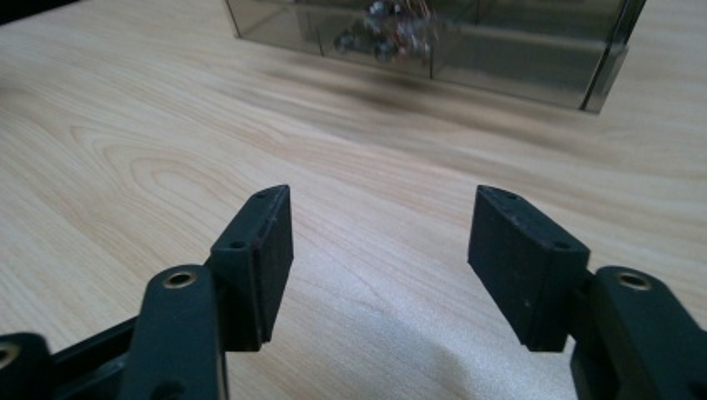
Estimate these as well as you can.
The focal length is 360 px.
Along the viewing direction, how far away is point (184, 309)? Tell me briefly. -> Roughly 5.9 centimeters.
Along the viewing direction, how far away is point (462, 310)? Tell me briefly. -> Roughly 12.9 centimeters.
Along the viewing direction, how far away is point (607, 280)? Tell me briefly. -> Roughly 6.5 centimeters.
Along the viewing direction, how far away is point (265, 159)? Tell me briefly. -> Roughly 20.3 centimeters.
Along the viewing direction, how far away is point (114, 142)? Tell me briefly. -> Roughly 22.7 centimeters.
Along the viewing direction, how far away is point (596, 110)? Tell me briefly. -> Roughly 15.9 centimeters.
